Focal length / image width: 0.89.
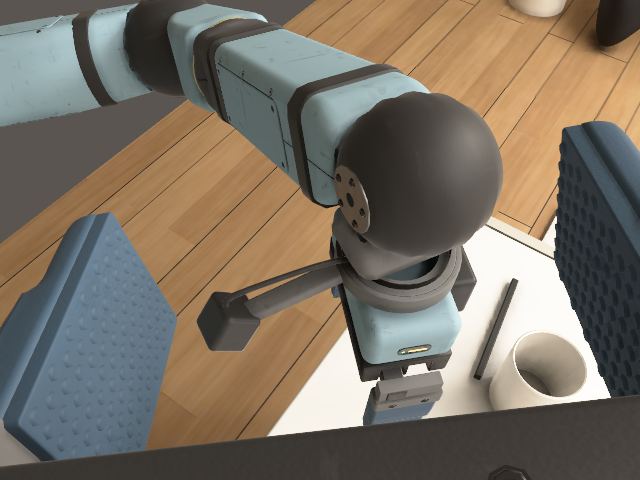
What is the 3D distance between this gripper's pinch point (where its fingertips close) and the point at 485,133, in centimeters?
14.1

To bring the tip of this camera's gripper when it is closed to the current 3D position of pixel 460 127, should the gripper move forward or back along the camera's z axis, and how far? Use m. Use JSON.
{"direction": "forward", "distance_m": 0.107}

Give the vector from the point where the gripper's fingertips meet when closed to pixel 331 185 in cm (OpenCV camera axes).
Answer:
(0.1, -2.6, 15.4)

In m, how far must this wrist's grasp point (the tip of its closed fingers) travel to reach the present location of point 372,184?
0.114

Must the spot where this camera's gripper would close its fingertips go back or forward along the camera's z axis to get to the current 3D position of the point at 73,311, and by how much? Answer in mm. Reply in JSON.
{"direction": "back", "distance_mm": 25}

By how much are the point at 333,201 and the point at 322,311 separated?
1.534 m

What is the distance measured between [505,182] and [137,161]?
139.4cm

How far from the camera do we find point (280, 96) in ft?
1.029

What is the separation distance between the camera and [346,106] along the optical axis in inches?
10.93

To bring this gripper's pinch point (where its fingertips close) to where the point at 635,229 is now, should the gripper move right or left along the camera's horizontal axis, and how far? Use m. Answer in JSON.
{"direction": "right", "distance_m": 0.044}

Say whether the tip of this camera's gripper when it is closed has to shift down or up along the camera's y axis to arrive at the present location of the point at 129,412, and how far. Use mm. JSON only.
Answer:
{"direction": "down", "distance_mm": 37}

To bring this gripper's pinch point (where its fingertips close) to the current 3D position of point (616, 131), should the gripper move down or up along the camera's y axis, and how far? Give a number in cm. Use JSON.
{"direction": "up", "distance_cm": 1.9}

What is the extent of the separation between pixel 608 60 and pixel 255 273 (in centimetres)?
198.5

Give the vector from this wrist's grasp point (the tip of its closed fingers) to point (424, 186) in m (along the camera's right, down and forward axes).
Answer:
(0.038, -0.021, 0.102)

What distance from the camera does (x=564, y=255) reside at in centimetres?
12.5

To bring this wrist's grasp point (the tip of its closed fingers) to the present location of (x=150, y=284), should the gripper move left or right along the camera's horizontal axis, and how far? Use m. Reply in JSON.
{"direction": "left", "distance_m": 0.045}

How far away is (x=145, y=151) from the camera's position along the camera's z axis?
7.214 feet

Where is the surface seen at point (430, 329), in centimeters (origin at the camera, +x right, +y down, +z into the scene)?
(5.8, 4.7, 30.3)

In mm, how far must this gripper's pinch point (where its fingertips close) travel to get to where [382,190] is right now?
112

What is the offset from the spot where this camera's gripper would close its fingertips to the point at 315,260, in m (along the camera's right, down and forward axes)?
(-0.020, 0.070, 1.796)
